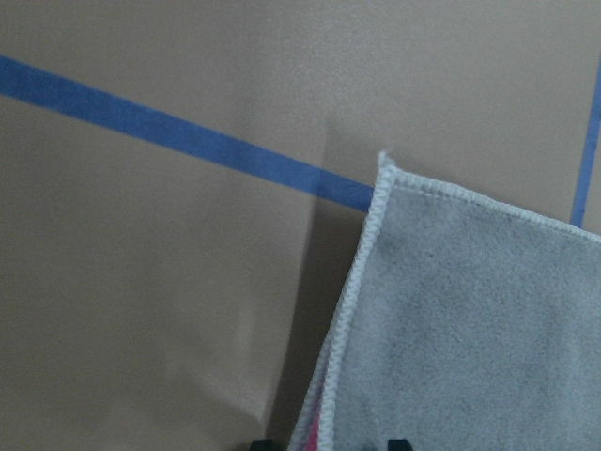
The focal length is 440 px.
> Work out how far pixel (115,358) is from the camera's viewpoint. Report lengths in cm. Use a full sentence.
Relative to the camera, pixel (115,358) sits at a depth of 13.5 cm.
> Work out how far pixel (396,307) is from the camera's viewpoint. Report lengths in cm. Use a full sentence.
Relative to the camera, pixel (396,307) sits at a depth of 17.5 cm.
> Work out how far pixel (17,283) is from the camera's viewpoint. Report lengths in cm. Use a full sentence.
Relative to the camera, pixel (17,283) sits at a depth of 12.3 cm.
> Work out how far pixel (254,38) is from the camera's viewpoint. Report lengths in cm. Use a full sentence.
Relative to the camera, pixel (254,38) sits at a depth of 14.8 cm.
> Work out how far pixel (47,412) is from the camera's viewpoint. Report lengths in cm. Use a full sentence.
Relative to the camera, pixel (47,412) sits at a depth of 12.8 cm.
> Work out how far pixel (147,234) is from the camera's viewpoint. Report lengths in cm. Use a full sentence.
Relative to the camera, pixel (147,234) sits at a depth of 13.7 cm.
